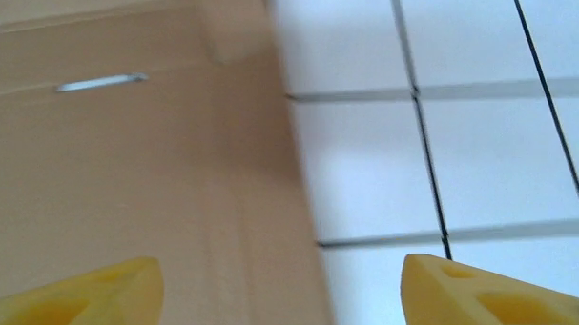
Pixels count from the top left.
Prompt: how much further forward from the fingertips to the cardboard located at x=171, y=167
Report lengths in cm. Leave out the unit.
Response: 14.3

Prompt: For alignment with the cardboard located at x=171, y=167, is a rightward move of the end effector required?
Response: Nope

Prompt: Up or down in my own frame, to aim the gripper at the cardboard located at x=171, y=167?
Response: down

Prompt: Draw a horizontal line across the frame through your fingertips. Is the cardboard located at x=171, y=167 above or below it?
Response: Above

